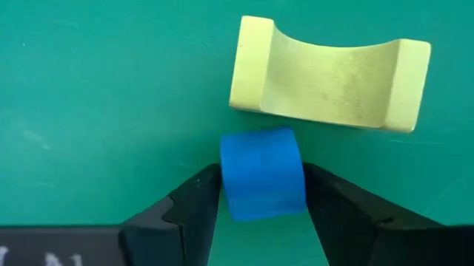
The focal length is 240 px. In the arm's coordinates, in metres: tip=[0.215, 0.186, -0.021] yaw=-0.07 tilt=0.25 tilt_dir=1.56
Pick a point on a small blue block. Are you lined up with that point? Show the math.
Small blue block: at (264, 174)
Spot straight below the gripper: (261, 177)
Error right in the image ≈ -0.001 m
Error up in the image ≈ 0.009 m
Image right, in the arm's axes = (cos(yaw), sin(yaw)) = (cos(-0.07), sin(-0.07)) = (0.998, -0.070)
Image up, in the arm's axes = (-sin(yaw), cos(yaw)) = (0.070, 0.998)
Move = error right × image right + error up × image up = -0.001 × (0.998, -0.070) + 0.009 × (0.070, 0.998) = (0.000, 0.009) m
Goal = tip + move = (0.215, 0.186) + (0.000, 0.009) = (0.215, 0.195) m
Length of the move = √(0.000² + 0.009²) = 0.009 m
Lined up (within 0.02 m)? 0.009 < 0.02, so yes
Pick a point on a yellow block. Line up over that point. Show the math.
Yellow block: at (330, 74)
Spot straight below the gripper: (261, 177)
Error right in the image ≈ 0.025 m
Error up in the image ≈ 0.044 m
Image right, in the arm's axes = (cos(yaw), sin(yaw)) = (cos(-0.07), sin(-0.07)) = (0.998, -0.070)
Image up, in the arm's axes = (-sin(yaw), cos(yaw)) = (0.070, 0.998)
Move = error right × image right + error up × image up = 0.025 × (0.998, -0.070) + 0.044 × (0.070, 0.998) = (0.028, 0.042) m
Goal = tip + move = (0.215, 0.186) + (0.028, 0.042) = (0.243, 0.228) m
Length of the move = √(0.028² + 0.042²) = 0.050 m
Already lined up (within 0.02 m)? 0.050 ≥ 0.02, so no
